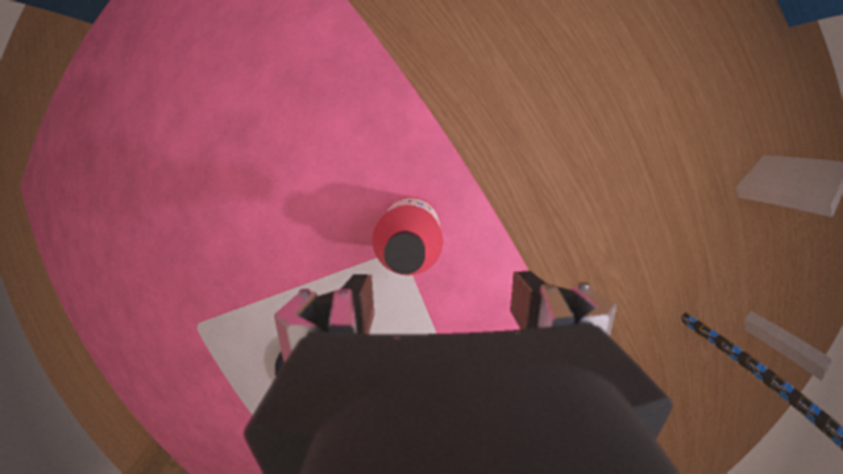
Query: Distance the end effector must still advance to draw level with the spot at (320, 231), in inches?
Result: 8.5 inches.
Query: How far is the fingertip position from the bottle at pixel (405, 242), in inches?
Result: 3.4 inches.
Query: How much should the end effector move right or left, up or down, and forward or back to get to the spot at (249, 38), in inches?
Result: 8.9 inches left, 9.1 inches up, 8.7 inches forward.
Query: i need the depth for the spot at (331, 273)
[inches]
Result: 14.4 inches.
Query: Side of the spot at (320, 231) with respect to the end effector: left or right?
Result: Left.
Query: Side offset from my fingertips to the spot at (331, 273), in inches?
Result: 4.6 inches left.
